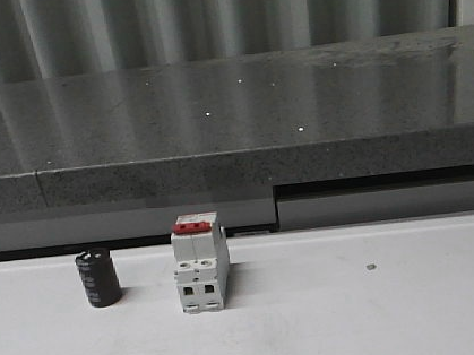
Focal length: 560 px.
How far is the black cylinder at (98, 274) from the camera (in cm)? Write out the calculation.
Actual span ≈ 5.0 cm
Edge pixels: (90, 250), (108, 304)
Span in pixels = √((108 - 90)² + (304 - 250)²) = 57 px
Depth = focal length × actual span / span in pixels = 560 × 5.0 / 57 = 49.1 cm
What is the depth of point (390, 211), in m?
0.574
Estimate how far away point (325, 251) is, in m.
0.534
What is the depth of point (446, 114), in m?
0.545
